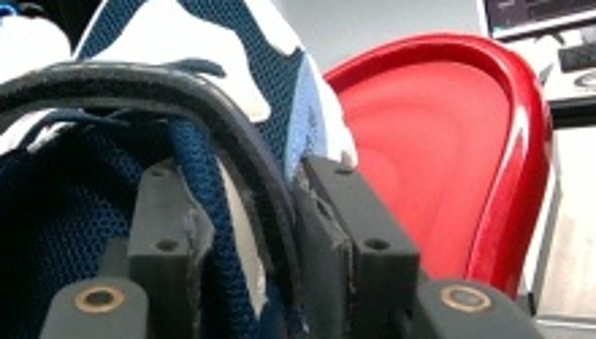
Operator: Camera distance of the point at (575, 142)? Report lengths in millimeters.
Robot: 2334 millimeters
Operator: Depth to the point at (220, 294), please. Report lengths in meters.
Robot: 0.089 meters
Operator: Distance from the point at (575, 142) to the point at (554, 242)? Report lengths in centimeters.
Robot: 43.5 centimeters
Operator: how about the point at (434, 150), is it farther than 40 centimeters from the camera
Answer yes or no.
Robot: no
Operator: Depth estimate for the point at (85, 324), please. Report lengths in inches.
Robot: 2.5 inches
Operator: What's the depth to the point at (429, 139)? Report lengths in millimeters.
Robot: 271 millimeters
